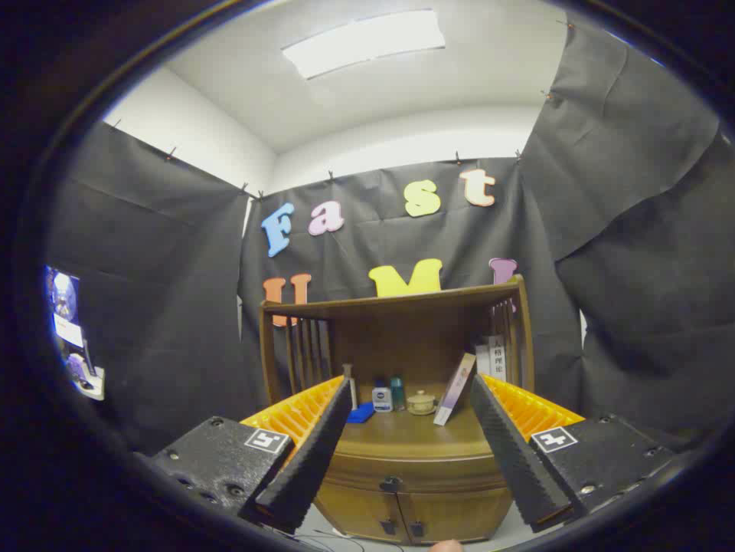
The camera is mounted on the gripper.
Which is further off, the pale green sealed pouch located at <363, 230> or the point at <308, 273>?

Not visible

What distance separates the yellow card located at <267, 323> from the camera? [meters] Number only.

No yellow card in this image

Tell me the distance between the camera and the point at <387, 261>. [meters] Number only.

1.172

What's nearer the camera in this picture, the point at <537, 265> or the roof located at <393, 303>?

roof located at <393, 303>

